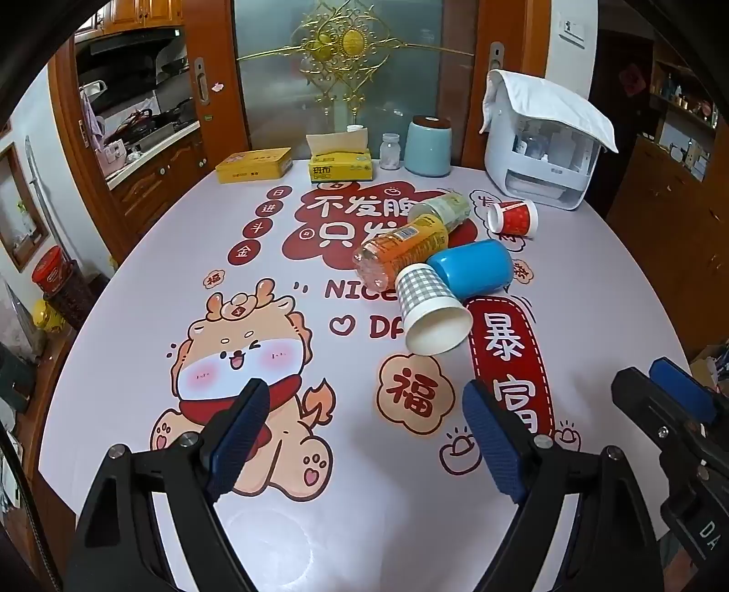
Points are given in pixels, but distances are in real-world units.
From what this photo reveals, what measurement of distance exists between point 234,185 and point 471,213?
1.786ft

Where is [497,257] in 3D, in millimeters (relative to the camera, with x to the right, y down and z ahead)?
(168, -64, 317)

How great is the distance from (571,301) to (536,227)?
0.142 meters

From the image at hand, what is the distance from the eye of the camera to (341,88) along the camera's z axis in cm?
54.5

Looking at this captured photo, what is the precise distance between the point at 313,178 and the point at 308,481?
0.552 m

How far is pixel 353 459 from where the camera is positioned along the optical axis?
0.229 metres

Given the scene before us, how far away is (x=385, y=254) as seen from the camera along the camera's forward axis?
12.26 inches

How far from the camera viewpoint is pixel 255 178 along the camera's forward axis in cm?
59.1

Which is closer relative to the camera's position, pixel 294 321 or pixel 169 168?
pixel 294 321

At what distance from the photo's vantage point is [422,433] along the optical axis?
244 millimetres

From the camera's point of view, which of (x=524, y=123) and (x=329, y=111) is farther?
(x=329, y=111)

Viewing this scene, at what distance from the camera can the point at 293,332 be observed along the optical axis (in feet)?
1.042

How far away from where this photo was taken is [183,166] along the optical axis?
133.0 cm

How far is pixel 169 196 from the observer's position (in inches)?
49.32

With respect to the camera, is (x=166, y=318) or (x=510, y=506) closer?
(x=510, y=506)

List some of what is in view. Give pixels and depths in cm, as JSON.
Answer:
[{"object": "checked paper cup", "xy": [431, 305], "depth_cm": 25.6}, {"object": "orange drink bottle", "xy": [401, 251], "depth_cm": 32.3}, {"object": "blue cup", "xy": [474, 269], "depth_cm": 31.3}, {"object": "red paper cup", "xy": [513, 219], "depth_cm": 40.8}, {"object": "round desk", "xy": [137, 319], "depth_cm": 32.7}]

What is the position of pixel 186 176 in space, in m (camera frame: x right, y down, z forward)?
(-1.120, -0.841, 1.371)

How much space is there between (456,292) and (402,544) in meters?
0.272
